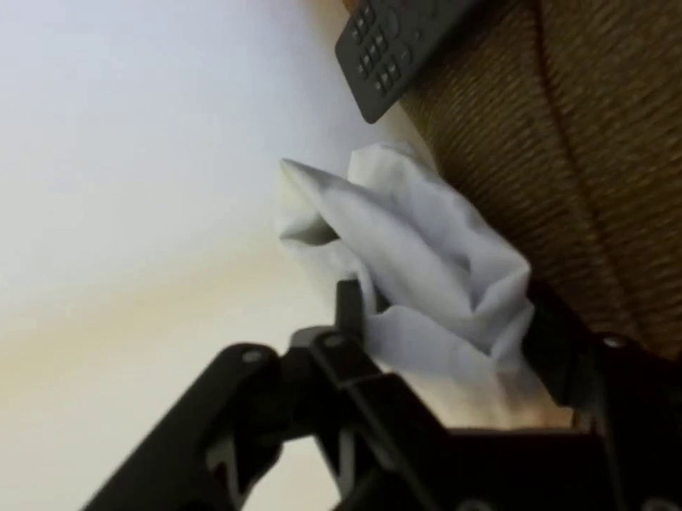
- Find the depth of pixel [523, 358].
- Approx. 6.0 in.
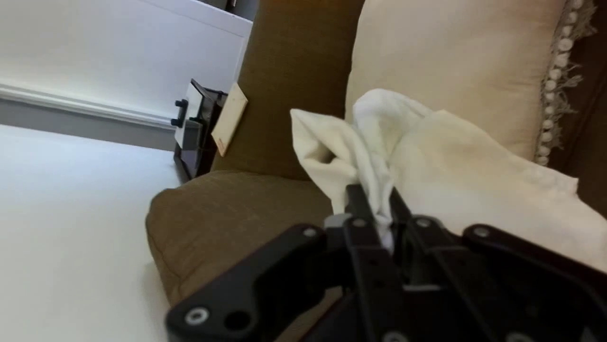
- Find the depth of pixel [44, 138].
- Approx. 62.8 in.
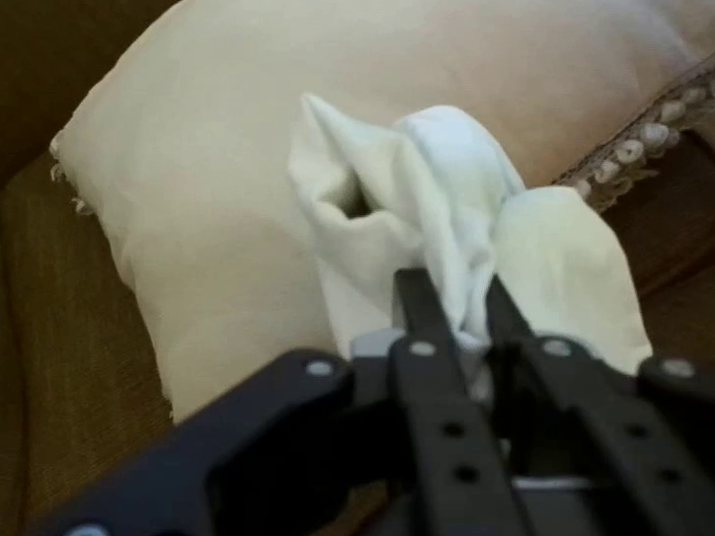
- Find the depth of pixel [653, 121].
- Approx. 18.2 in.
